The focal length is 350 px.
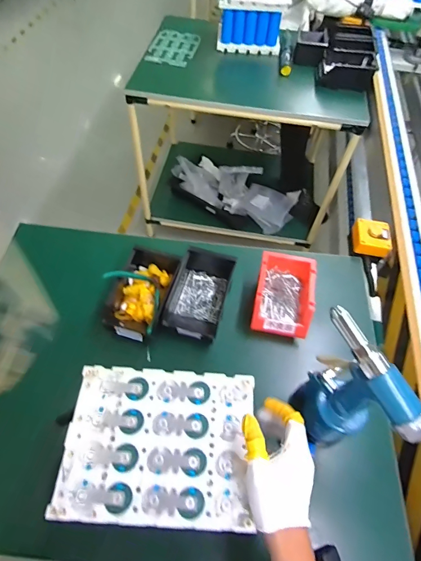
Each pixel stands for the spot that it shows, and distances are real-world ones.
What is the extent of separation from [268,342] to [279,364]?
0.053 metres

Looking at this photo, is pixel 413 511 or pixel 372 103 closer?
pixel 413 511

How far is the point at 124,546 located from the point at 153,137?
7.235 ft

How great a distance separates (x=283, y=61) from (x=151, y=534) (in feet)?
4.971

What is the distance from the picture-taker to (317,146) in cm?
203.3

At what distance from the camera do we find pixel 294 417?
441 mm

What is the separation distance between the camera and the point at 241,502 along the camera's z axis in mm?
410

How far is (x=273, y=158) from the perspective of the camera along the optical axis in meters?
1.943

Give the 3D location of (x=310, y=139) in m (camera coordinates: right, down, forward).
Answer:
(0.637, -0.898, 2.201)

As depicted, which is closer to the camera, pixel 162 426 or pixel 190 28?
pixel 162 426

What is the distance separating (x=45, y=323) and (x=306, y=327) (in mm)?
585

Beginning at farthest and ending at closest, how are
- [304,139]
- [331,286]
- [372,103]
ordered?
[304,139]
[372,103]
[331,286]

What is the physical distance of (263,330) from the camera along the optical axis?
0.683 meters

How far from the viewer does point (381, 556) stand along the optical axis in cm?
56.4

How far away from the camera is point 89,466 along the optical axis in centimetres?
43.4

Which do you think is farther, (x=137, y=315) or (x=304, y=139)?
(x=304, y=139)

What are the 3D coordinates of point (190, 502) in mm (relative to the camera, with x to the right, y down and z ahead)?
(-24, 263, 410)

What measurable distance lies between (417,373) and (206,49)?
4.557ft

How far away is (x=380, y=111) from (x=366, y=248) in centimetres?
62.6

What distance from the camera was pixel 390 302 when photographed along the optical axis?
2.655 ft

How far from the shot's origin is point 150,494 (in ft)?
1.367

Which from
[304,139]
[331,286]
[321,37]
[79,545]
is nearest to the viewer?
[79,545]

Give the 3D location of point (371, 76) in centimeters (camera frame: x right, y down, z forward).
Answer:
(57.5, -73.2, 124.2)
